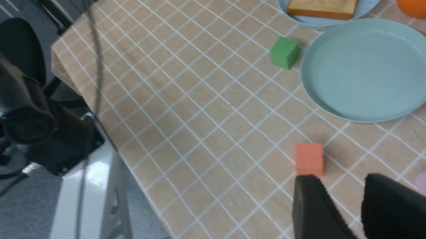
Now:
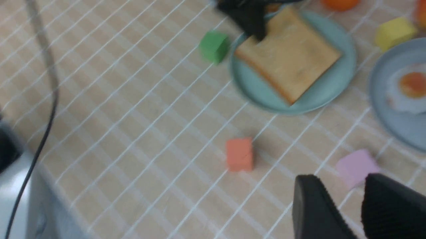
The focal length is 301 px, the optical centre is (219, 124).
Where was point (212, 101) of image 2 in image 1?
[280, 105]
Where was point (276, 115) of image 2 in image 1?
[349, 122]
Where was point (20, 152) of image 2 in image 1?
[103, 140]
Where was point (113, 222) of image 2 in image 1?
[182, 213]
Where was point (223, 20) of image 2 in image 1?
[295, 26]
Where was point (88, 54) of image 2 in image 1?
[164, 58]
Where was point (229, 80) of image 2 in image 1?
[299, 85]
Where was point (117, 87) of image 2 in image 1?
[189, 89]
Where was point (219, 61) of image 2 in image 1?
[288, 66]
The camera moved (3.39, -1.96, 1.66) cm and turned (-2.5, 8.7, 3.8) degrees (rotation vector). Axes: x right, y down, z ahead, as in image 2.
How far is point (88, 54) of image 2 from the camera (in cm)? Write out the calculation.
In image 1: (164, 58)
Lens distortion: small
With the camera's turn undone = (164, 58) rotated by (2.5, -8.7, -3.8) degrees = (109, 47)
Shift in x = 109 - 88 = 21 px
Pixels from centre = 109 - 219 = -110 px
Depth = (focal length * move right - pixels from centre * move ahead) / shift = (301 * 3.39 - (-110) * 1.66) / 21 = (1020.39 - (-182.6)) / 21 = 1202.99 / 21 = 57.3 cm
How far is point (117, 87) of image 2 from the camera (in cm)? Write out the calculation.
In image 1: (189, 89)
Lens distortion: small
With the camera's turn undone = (189, 89) rotated by (2.5, -8.7, -3.8) degrees = (139, 78)
Shift in x = 139 - 117 = 22 px
Pixels from centre = 139 - 219 = -80 px
Depth = (focal length * move right - pixels from centre * move ahead) / shift = (301 * 3.39 - (-80) * 1.66) / 22 = (1020.39 - (-132.8)) / 22 = 1153.19 / 22 = 52.4 cm
